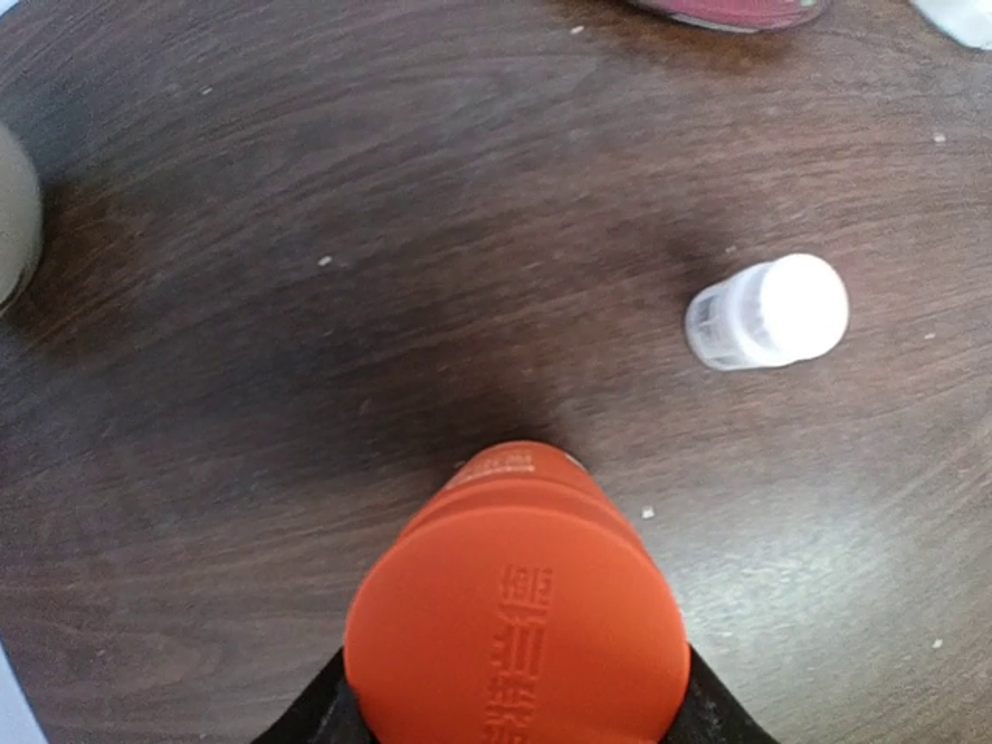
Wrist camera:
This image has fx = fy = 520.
the small white bottle seen at (780, 313) forward offset from the jaw tips along the approach axis: 0.063 m
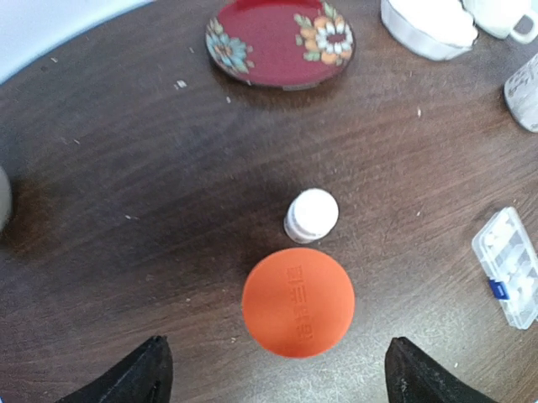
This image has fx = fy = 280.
the white bowl seen at (417, 41) forward offset from the jaw tips along the approach axis: 0.260 m
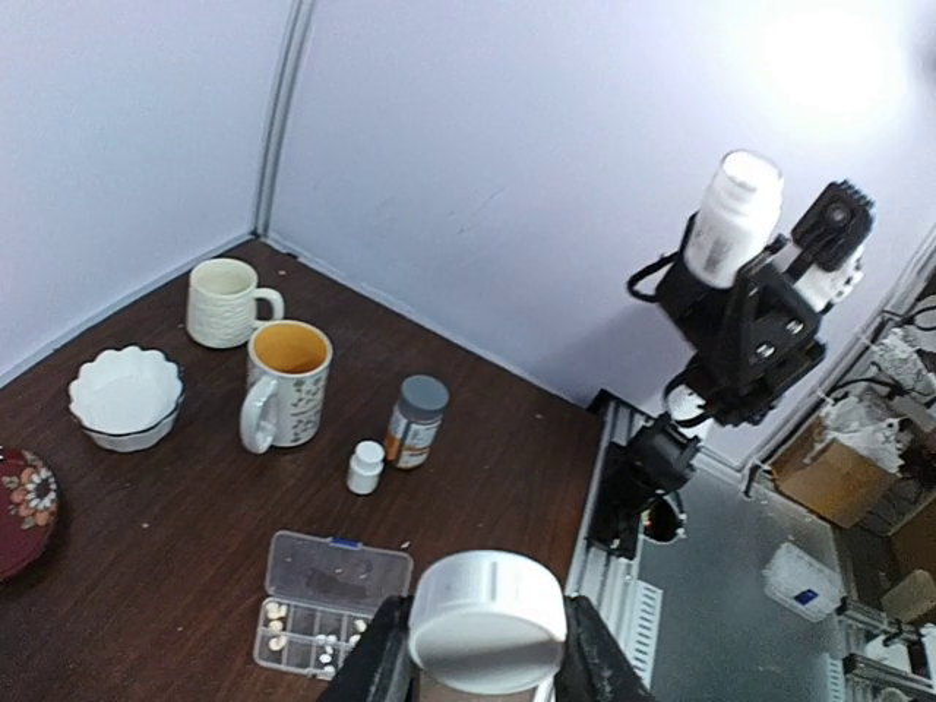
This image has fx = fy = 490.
the white bottle seen at (739, 211) forward offset from the jaw tips along the approach axis: 0.118 m
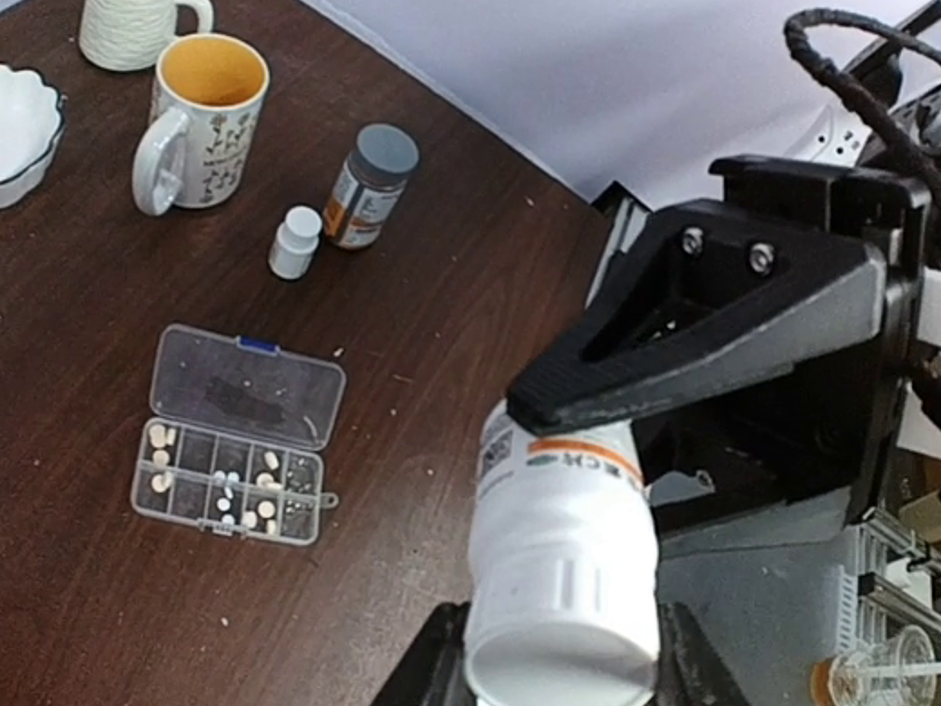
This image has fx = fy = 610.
the grey cap seen at (386, 151) forward offset from the jaw tips along the approach axis: 0.394 m
